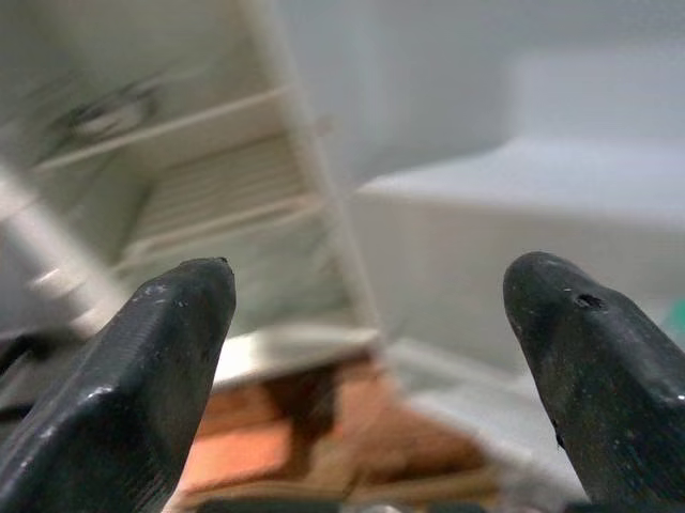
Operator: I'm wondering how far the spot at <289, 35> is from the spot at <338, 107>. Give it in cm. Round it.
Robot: About 7 cm.
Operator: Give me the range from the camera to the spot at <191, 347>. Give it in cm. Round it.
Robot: I'd say 8 cm.
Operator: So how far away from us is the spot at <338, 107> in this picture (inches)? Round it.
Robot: It's roughly 14 in from the lens.
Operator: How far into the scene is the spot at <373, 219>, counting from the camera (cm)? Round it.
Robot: It's roughly 42 cm from the lens.
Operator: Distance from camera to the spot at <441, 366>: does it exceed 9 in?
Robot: yes
